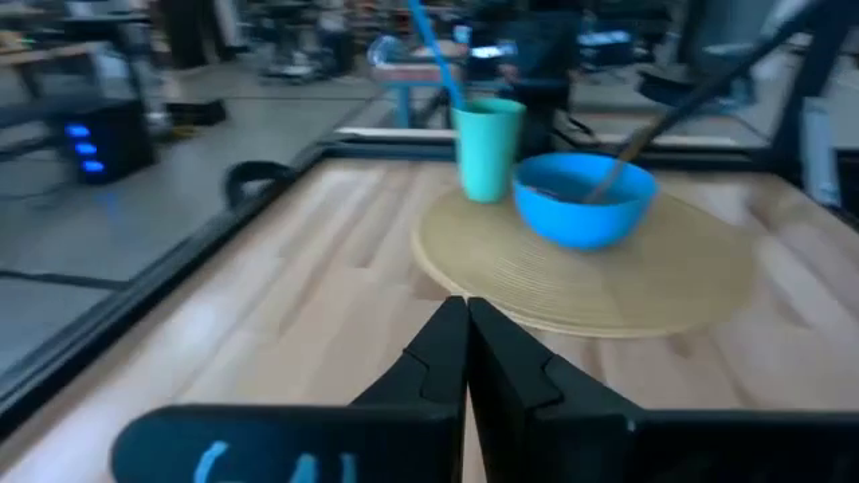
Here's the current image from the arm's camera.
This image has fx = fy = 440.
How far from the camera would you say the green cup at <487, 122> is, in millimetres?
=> The green cup at <487, 122> is at a depth of 527 millimetres.
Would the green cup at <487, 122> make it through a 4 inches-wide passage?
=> Yes.
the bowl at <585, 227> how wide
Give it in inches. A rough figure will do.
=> In reality, the bowl at <585, 227> is 5 inches wide.
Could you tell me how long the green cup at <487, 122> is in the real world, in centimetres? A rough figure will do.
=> End to end, the green cup at <487, 122> spans about 14 centimetres.
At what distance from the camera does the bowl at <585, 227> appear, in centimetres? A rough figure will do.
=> From the viewpoint of this photo, the bowl at <585, 227> is 44 centimetres away.
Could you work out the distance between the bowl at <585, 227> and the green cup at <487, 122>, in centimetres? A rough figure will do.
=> The distance separating the bowl at <585, 227> and the green cup at <487, 122> is roughly 18 centimetres.
